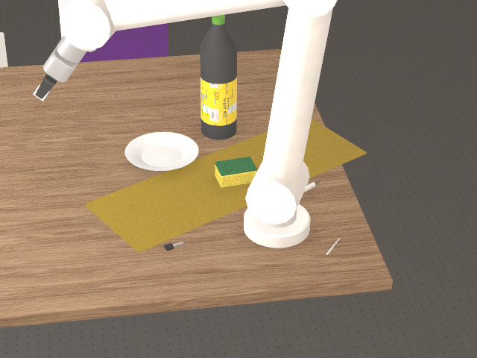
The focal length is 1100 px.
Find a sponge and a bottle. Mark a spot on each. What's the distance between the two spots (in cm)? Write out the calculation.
Sponge: pixel (235, 171), depth ≈ 250.2 cm
Bottle: pixel (218, 82), depth ≈ 260.5 cm
Gap in the image plane ≈ 21.6 cm
Depth gap = 260.5 - 250.2 = 10.3 cm
Distance = √(gap in the image plane² + depth gap²) = √(21.6² + 10.3²) = 23.9 cm
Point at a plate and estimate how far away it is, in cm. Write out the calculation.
Location: (162, 151)
Edges: (125, 151), (198, 151)
Apparent size = 198 - 125 = 73 px
Actual size ≈ 17.4 cm
Depth = focal length × actual size / apparent size = 1100 × 17.4 / 73 = 262.2 cm
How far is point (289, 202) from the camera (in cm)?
226.2
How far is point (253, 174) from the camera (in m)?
2.519
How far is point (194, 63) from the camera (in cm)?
302.8
